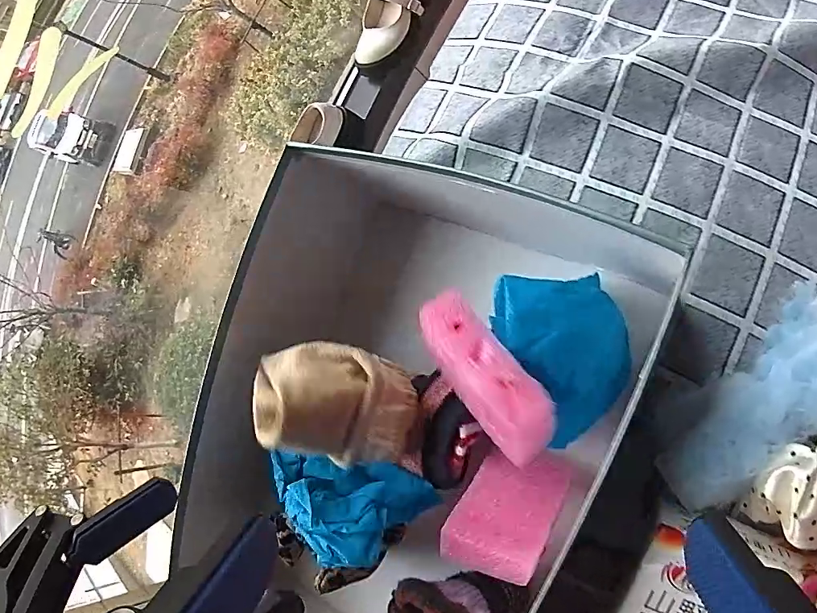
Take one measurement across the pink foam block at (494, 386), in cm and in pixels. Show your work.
Real span ≈ 7.8 cm
Edges: (427, 303), (545, 448)
Span in pixels = sqrt((545 - 427)^2 + (448 - 303)^2) = 187 px
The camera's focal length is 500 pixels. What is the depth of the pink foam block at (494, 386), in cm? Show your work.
Distance from the camera = focal length * real span / span in pixels = 500 * 7.8 / 187 = 20.9 cm
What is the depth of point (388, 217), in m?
0.311
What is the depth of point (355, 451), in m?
0.232
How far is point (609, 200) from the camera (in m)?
0.266
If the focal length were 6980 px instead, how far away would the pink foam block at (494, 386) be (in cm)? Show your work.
Distance from the camera = focal length * real span / span in pixels = 6980 * 7.8 / 187 = 291.1 cm
